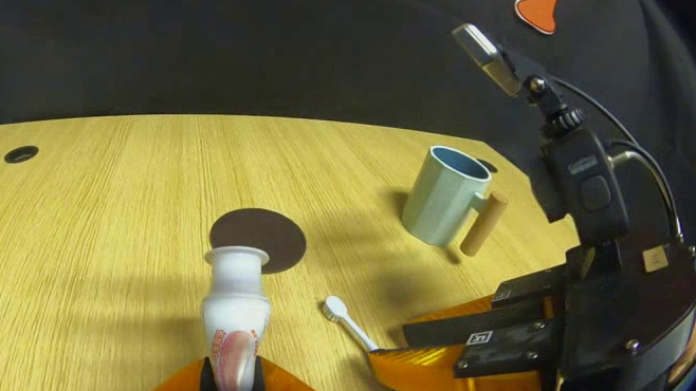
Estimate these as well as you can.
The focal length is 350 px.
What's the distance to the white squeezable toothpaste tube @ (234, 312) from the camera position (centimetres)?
12.0
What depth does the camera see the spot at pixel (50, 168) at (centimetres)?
31.8
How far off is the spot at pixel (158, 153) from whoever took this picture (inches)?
16.2
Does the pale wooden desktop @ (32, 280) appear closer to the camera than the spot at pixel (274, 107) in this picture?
Yes
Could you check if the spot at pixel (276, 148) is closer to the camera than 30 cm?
No
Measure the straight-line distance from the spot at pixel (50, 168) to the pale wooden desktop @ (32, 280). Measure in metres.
0.221
